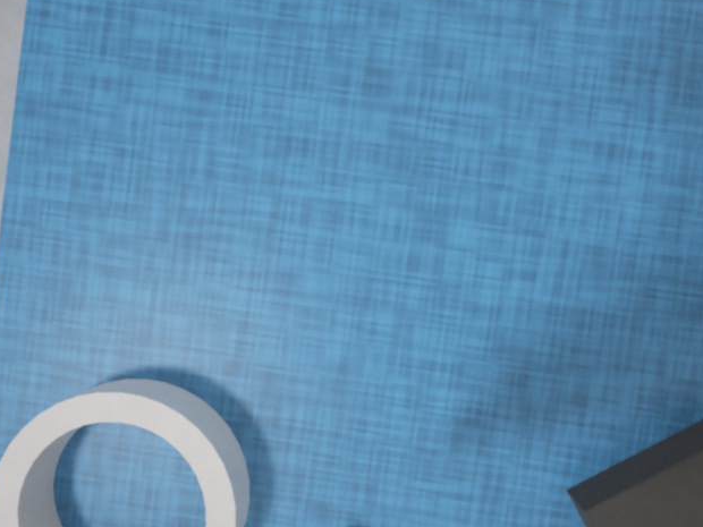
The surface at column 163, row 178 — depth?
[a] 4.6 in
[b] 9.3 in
[b] 9.3 in
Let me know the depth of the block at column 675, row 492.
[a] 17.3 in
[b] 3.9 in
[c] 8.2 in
[c] 8.2 in
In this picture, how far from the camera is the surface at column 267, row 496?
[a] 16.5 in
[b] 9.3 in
[b] 9.3 in
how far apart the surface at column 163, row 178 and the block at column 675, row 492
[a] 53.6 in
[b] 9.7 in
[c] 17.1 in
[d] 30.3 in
[b] 9.7 in
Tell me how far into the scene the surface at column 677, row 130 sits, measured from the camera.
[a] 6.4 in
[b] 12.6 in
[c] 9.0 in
[c] 9.0 in
